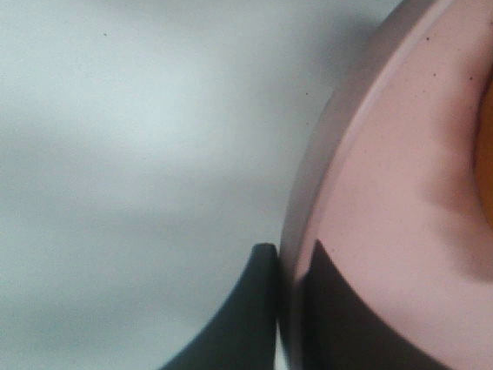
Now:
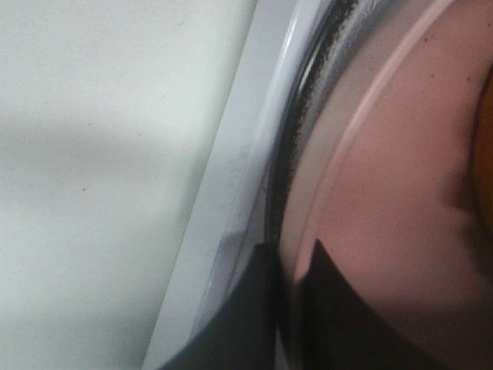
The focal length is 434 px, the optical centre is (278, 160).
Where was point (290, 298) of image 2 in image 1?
on the gripper
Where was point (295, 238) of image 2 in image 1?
moved
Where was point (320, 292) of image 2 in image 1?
on the gripper
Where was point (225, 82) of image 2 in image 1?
hidden
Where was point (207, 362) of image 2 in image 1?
on the gripper
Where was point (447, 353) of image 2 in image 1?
out of view
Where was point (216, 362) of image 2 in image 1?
on the gripper
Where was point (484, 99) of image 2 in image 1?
moved
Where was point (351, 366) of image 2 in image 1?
on the gripper
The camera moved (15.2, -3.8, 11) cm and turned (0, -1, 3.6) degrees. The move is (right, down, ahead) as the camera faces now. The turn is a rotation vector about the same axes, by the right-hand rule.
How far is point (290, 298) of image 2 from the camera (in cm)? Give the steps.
Match in image 1: it moves with the camera, so can't triangulate
Depth by eye ≈ 9.0 cm
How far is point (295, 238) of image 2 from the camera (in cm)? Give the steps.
Match in image 1: it moved, so can't triangulate
Depth by eye ≈ 9.8 cm
